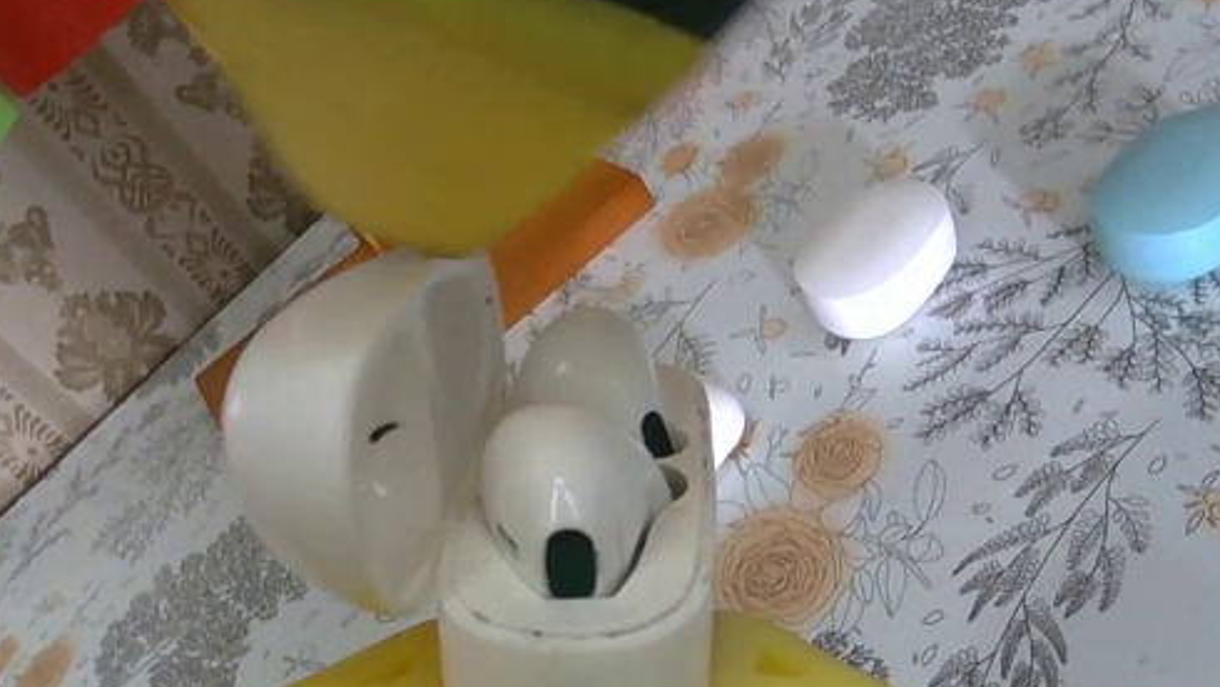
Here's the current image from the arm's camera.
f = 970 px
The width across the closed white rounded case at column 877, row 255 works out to 5.5 cm.
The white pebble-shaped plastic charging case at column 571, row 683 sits 6.2 cm from the camera.
